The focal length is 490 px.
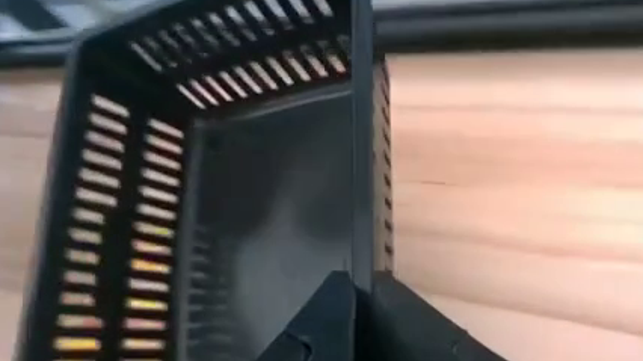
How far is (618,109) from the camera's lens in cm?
22.1

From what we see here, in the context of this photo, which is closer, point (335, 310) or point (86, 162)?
point (335, 310)

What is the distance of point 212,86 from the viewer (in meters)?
0.183

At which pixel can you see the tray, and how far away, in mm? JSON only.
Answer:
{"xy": [219, 191], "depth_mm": 182}

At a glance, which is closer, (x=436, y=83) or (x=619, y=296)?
(x=619, y=296)

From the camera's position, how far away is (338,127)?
16.9 cm

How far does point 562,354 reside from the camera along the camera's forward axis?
0.186 m

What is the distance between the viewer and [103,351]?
0.498 feet

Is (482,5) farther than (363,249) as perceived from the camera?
Yes

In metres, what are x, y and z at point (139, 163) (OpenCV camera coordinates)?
(-0.066, -0.006, 0.179)

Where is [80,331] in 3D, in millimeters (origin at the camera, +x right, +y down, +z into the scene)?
(-75, 47, 149)

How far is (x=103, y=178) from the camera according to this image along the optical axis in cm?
17.9

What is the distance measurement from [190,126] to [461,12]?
0.154 m

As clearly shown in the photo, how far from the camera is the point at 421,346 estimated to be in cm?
6.9

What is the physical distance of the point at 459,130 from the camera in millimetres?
247

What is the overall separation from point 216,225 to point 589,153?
164 millimetres

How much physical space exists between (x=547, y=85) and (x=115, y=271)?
20.9 cm

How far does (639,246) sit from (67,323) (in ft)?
0.690
